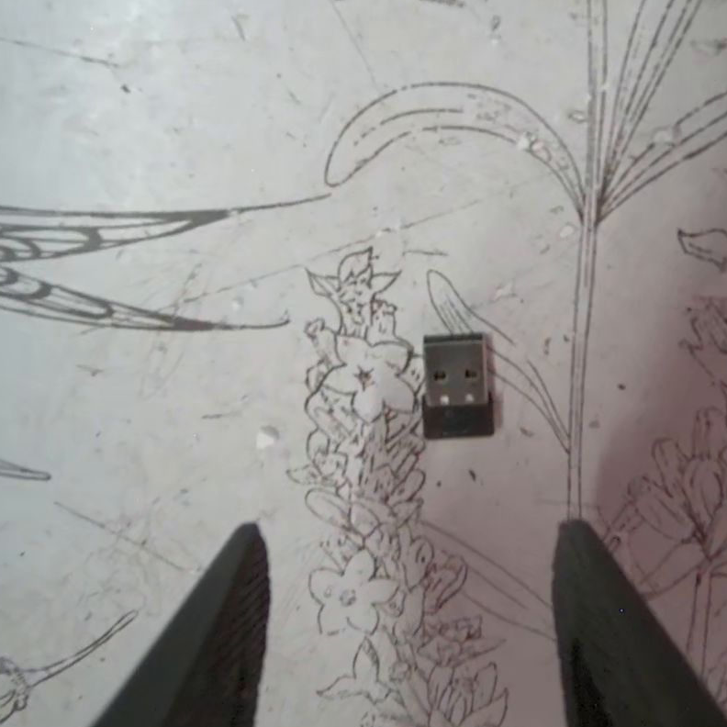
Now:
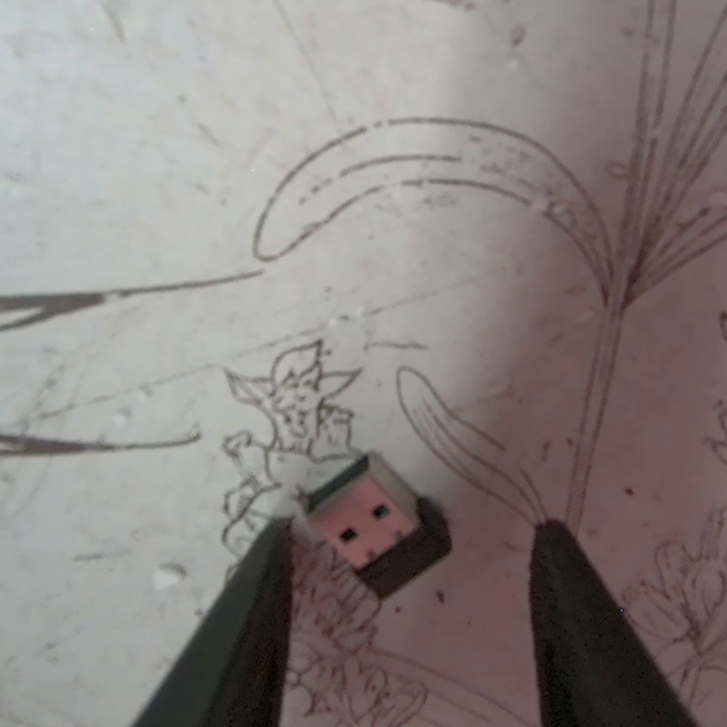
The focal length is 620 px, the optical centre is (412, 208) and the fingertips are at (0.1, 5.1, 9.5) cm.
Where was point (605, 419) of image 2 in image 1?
[593, 320]
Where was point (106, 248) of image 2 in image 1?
[230, 178]
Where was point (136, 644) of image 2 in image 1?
[243, 496]
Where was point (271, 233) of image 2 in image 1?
[335, 167]
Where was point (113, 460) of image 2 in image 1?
[230, 337]
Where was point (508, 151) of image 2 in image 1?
[496, 104]
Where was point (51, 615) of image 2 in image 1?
[186, 464]
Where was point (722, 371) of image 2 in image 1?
[687, 281]
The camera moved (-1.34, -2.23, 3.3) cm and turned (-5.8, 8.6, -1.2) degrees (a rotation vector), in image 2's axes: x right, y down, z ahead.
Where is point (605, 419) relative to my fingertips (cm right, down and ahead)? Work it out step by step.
Same point in image 1: (593, 320)
Lens distortion: small
With the camera's turn undone = (593, 320) rotated by (5.8, -8.6, 1.2) degrees = (492, 256)
Parallax in y = 256 − 419 = -163 px
Pixels from centre = 256 − 208 = 48 px
Depth = (focal length × move down − pixels from centre × move ahead) ÷ parallax = (620 × (-2.23) − 48 × 3.3) ÷ (-163) = (-1382.6 − 158.4) ÷ (-163) = -1541 ÷ (-163) = 9.5 cm
Right of the camera ≈ 2.9 cm
Down from the camera ≈ 3.0 cm
From the fingertips = (right, down, depth) − fingertips = (2.9, 3.0, 9.5) − (0.1, 5.1, 9.5) = (2.8, -2.1, 0.0) cm
Between the fingers? no
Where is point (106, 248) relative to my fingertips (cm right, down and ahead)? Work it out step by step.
Same point in image 1: (230, 178)
Lens distortion: small
With the camera's turn undone = (230, 178) rotated by (5.8, -8.6, 1.2) degrees = (122, 106)
Parallax in y = 106 − 248 = -142 px
Pixels from centre = 106 − 208 = -102 px
Depth = (focal length × move down − pixels from centre × move ahead) ÷ parallax = (620 × (-2.23) − (-102) × 3.3) ÷ (-142) = (-1382.6 − (-336.6)) ÷ (-142) = -1046 ÷ (-142) = 7.4 cm
Right of the camera = (x − centre x) × depth ÷ focal length = (106 − 412) × 7.4 ÷ 620 = -3.7 cm
Down from the camera = (y − centre y) × depth ÷ focal length = (248 − 208) × 7.4 ÷ 620 = 0.5 cm
From the fingertips = (right, down, depth) − fingertips = (-3.7, 0.5, 7.4) − (0.1, 5.1, 9.5) = (-3.8, -4.6, -2.1) cm
Between the fingers? no
